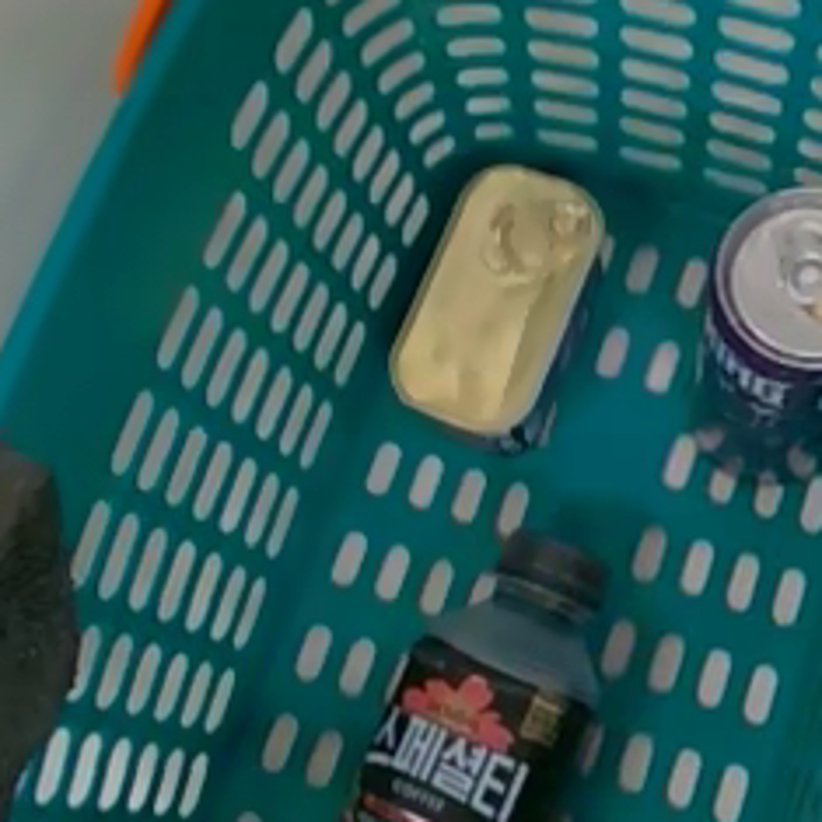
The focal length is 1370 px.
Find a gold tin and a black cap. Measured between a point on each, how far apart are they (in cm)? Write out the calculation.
Gold tin: at (491, 327), depth ≈ 50.1 cm
Black cap: at (543, 561), depth ≈ 46.8 cm
Difference across the image ≈ 8.3 cm
Depth difference = 50.1 − 46.8 = 3.3 cm
Total distance = √(difference across the image² + depth difference²) = √(8.3² + 3.3²) = 8.9 cm
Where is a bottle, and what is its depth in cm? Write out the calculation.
Location: (491, 708)
Edge pixels: (371, 746), (549, 819)
Apparent span = √((549 − 371)² + (819 − 746)²) = 192 px
Actual span ≈ 6.2 cm
Distance = focal length × actual span / apparent span = 1370 × 6.2 / 192 = 44.2 cm
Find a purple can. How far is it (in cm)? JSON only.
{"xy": [809, 292], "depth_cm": 38.7}
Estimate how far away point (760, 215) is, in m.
0.39
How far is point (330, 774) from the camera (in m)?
0.51
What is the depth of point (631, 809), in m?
0.49
